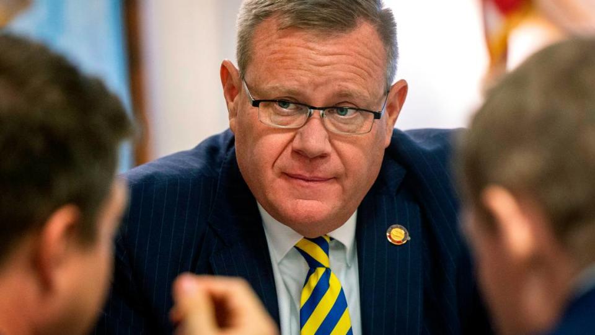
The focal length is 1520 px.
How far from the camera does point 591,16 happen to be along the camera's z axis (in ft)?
19.9

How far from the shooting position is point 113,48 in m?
8.22

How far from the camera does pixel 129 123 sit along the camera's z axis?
7.98ft

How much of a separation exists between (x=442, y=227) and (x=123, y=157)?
398cm

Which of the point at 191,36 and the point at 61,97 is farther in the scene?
the point at 191,36

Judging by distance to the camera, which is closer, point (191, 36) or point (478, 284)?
point (478, 284)

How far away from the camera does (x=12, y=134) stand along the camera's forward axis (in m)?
2.11

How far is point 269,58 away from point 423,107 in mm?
3770

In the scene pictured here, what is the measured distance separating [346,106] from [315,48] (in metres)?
0.19

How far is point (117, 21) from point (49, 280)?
20.3 ft

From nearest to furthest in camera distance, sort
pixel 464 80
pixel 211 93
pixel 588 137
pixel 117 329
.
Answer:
1. pixel 588 137
2. pixel 117 329
3. pixel 464 80
4. pixel 211 93

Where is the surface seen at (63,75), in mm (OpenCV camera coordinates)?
(-350, -137, 2270)

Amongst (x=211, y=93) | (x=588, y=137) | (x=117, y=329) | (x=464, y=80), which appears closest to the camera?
(x=588, y=137)

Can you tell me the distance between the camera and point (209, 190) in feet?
14.8

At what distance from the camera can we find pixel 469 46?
24.6 feet

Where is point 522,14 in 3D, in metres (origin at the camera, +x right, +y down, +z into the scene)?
(0.97, -0.66, 6.54)

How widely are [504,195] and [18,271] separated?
2.34 feet

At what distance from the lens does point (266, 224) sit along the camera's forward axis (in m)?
4.43

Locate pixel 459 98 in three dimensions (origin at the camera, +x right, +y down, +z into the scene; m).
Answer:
(0.82, -0.35, 7.69)

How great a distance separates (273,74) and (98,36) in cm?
401

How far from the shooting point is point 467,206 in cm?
249

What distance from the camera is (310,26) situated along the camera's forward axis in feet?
13.6

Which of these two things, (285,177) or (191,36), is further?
(191,36)
